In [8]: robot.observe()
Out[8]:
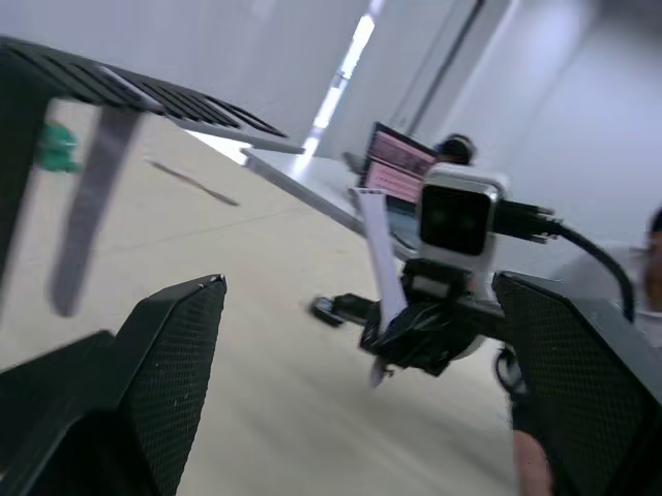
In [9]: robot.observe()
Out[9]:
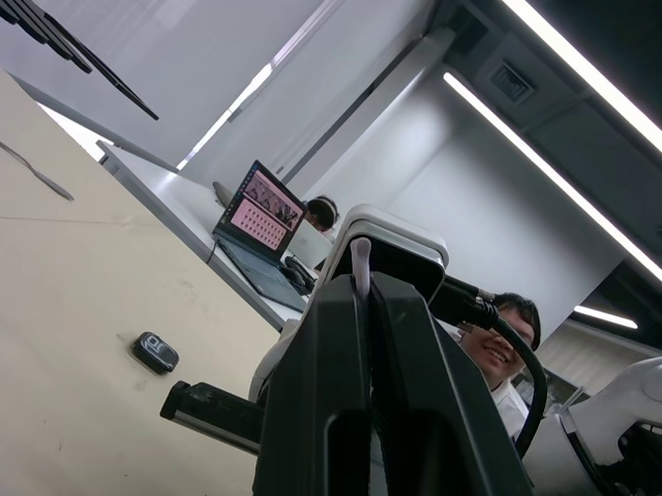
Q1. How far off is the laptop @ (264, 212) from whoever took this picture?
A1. 1254 mm

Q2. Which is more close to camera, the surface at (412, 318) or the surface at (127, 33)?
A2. The surface at (412, 318)

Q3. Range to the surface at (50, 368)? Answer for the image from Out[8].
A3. 223 mm

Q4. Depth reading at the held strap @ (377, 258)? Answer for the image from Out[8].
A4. 222 mm

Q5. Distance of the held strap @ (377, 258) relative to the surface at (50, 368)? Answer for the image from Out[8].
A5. 190 mm

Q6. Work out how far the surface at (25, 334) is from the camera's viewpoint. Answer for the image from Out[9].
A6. 264 mm

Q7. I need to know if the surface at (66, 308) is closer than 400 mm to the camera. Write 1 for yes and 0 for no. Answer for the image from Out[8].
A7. 1

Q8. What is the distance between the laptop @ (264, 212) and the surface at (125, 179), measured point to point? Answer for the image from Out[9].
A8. 399 mm

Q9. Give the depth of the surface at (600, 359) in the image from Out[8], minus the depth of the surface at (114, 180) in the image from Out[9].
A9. -608 mm

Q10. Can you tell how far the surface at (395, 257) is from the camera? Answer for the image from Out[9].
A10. 152 mm

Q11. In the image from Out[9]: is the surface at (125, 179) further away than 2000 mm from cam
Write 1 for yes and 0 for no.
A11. 0

